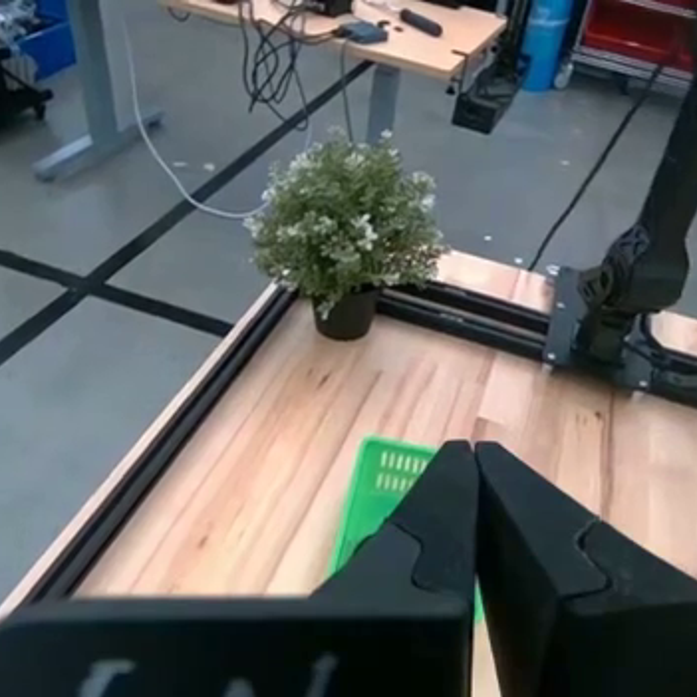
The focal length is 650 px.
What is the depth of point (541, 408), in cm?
70.8
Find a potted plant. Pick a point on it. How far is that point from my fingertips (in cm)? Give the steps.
Where the fingertips would meet: at (476, 475), depth: about 11.0 cm
Potted plant: at (346, 237), depth: about 60.6 cm
Forward = object depth - fingertip depth = 60.6 - 11.0 = 49.6 cm
Right of the fingertips: about -7.6 cm
Down from the fingertips: about -13.7 cm
Straight-line distance = sqrt(forward^2 + right^2 + down^2) = sqrt(49.6^2 + (-7.6)^2 + (-13.7)^2) = 52.0 cm
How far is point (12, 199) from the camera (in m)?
2.365
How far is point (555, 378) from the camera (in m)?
0.749
